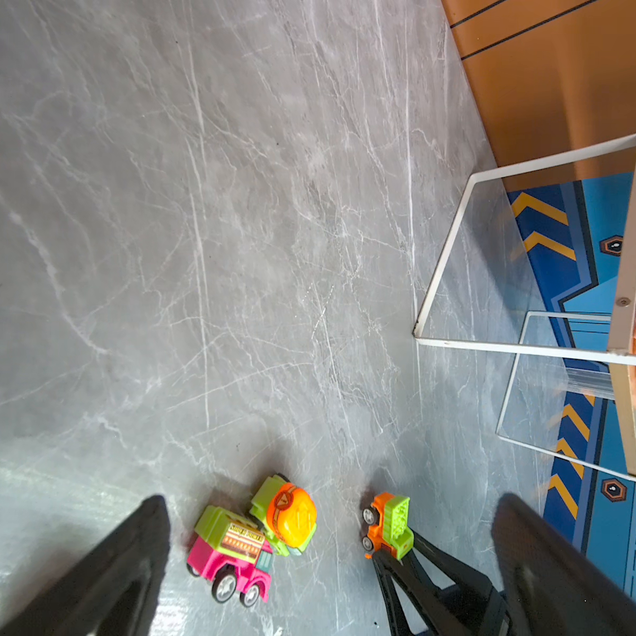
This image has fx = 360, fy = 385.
> Please state the horizontal and vertical adjustment that aligns the gripper's axis with the pink truck located at (232, 553). Answer in millimeters. Leave out the unit. Positive means right and down.
(-52, 101)
> What's the left-right separation from the fingertips to the toy truck located at (384, 515)? Answer in millimeters. Leave out the unit. Positive means right.
42
> If we only count the gripper's forward direction, how far is the pink truck located at (232, 553) from the fingertips? Answer in millimeters. Leave out the unit.
53
> In the approach direction, what's the distance between the fingertips and the toy truck located at (384, 515)? Answer in millimeters. Leave out the unit.
124
